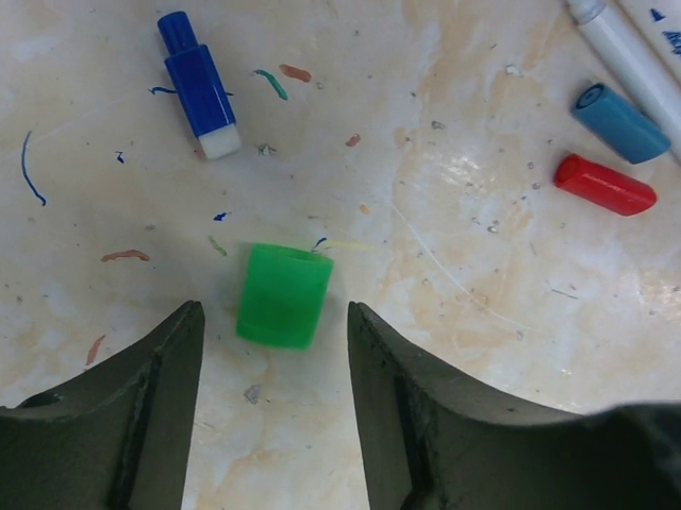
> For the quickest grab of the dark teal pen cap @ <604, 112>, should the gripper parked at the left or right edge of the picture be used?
Right.
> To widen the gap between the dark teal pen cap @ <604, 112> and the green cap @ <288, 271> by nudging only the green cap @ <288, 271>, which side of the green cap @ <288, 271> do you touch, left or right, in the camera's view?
Right.
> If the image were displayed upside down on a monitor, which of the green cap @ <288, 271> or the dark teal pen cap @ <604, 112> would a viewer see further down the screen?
The dark teal pen cap.
